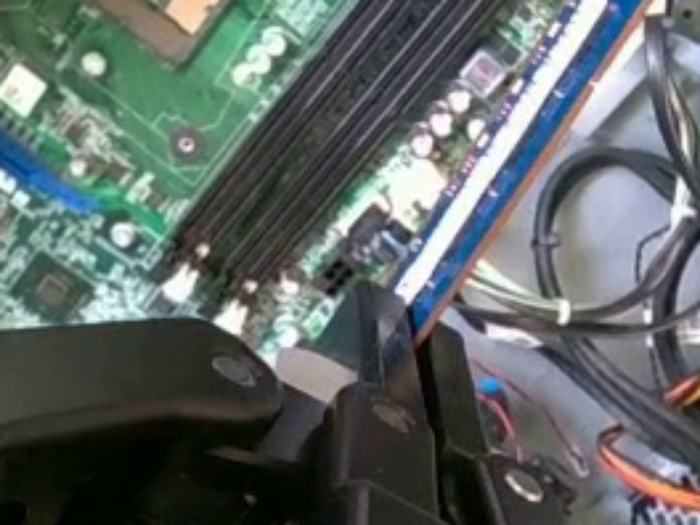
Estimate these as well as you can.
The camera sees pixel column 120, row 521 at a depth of 10 centimeters.
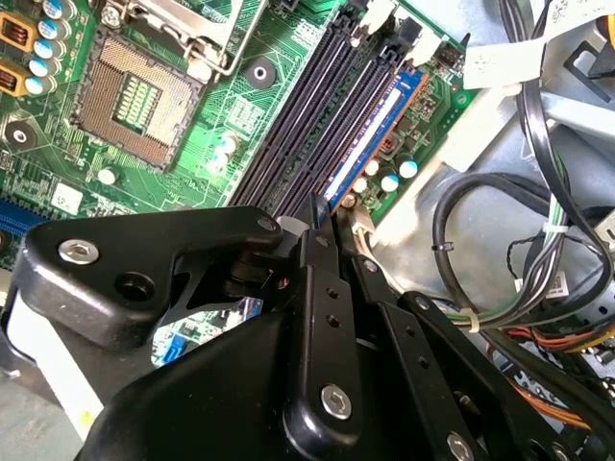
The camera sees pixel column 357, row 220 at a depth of 16 centimeters.
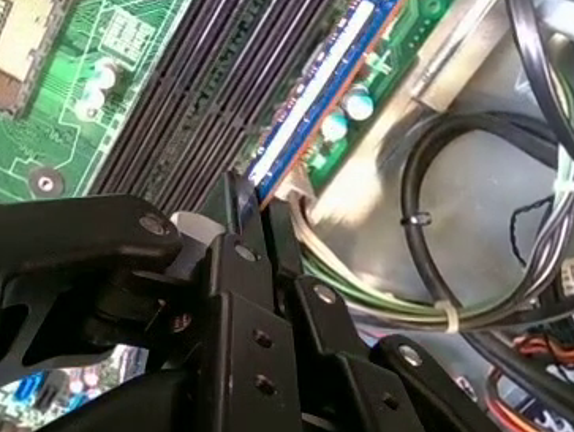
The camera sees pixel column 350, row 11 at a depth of 18 centimeters.
